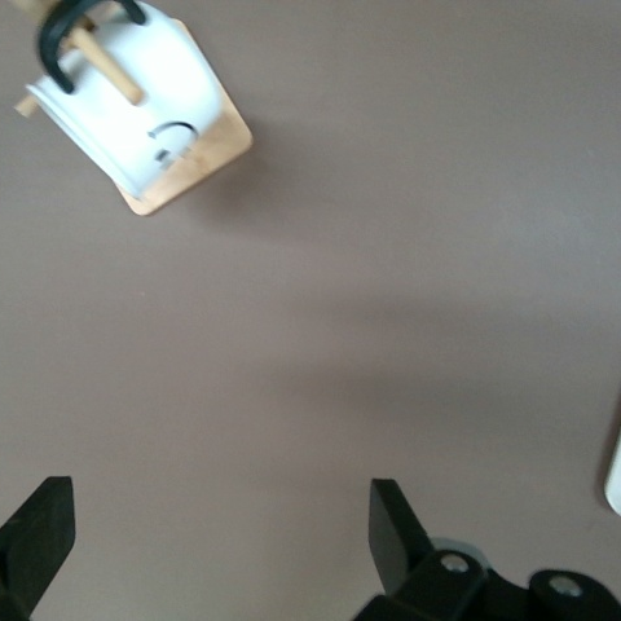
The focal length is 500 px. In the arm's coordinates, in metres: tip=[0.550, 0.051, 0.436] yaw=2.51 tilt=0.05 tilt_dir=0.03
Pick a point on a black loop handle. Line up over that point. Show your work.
Black loop handle: at (64, 22)
Spot straight below the gripper: (260, 323)
Error right in the picture ≈ -0.089 m
Error up in the picture ≈ 0.203 m
Picture right, in the arm's axes = (cos(yaw), sin(yaw)) = (cos(2.51), sin(2.51)) = (-0.807, 0.590)
Picture up, in the arm's axes = (-sin(yaw), cos(yaw)) = (-0.590, -0.807)
Move = error right * picture right + error up * picture up = -0.089 * (-0.807, 0.590) + 0.203 * (-0.590, -0.807) = (-0.048, -0.216) m
New position = tip + move = (0.550, 0.051) + (-0.048, -0.216) = (0.502, -0.165) m
Length of the move = sqrt((-0.048)^2 + (-0.216)^2) = 0.221 m
Lined up before moving (within 0.02 m)? 0.221 >= 0.02, so no
